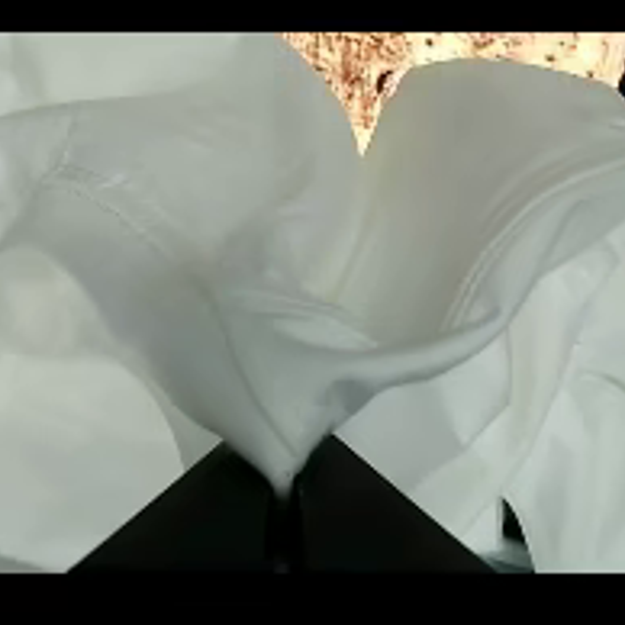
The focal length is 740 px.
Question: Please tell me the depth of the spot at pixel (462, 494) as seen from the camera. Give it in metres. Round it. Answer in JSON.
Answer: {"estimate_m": 0.37}

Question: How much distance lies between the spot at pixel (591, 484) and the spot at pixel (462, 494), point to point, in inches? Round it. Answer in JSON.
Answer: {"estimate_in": 3}

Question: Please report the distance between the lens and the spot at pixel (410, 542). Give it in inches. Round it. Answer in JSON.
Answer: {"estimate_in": 6}

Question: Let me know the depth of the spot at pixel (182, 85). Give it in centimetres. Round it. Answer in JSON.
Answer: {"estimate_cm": 32}

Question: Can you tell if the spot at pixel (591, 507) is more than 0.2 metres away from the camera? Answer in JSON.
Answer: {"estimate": true}

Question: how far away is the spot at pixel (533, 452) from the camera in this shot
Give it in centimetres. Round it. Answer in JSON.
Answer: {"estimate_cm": 38}

